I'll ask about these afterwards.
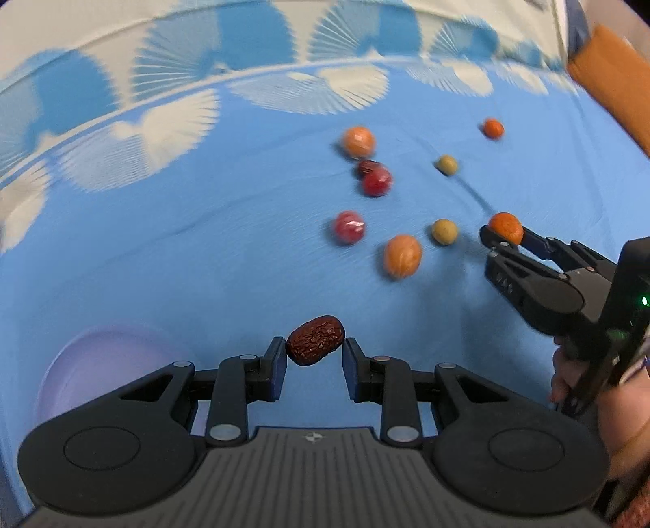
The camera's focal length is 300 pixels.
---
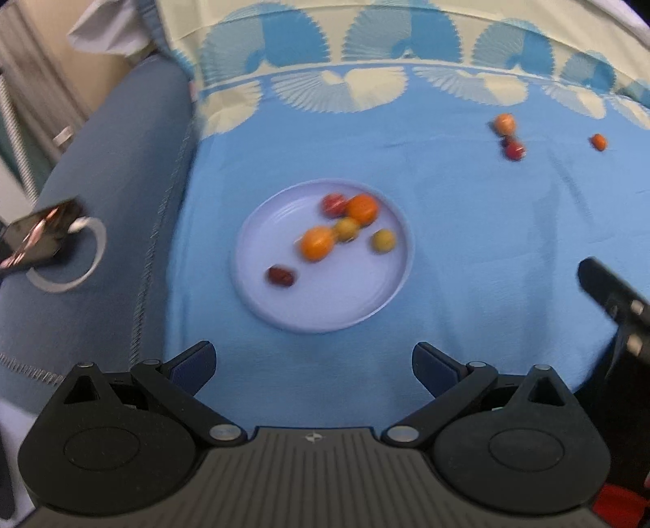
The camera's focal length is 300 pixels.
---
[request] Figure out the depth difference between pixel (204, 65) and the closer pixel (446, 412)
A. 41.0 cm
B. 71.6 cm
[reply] A.
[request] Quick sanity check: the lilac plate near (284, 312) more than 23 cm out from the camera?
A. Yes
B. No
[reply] A.
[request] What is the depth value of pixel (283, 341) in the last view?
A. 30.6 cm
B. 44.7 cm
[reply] A.
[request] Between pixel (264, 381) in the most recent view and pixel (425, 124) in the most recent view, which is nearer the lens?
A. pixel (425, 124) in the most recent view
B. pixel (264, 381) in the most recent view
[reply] B.
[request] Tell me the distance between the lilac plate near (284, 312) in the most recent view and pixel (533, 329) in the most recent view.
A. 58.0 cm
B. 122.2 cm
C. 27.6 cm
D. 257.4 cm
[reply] C.
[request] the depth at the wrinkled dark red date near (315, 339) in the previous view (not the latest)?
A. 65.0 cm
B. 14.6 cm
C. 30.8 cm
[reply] B.
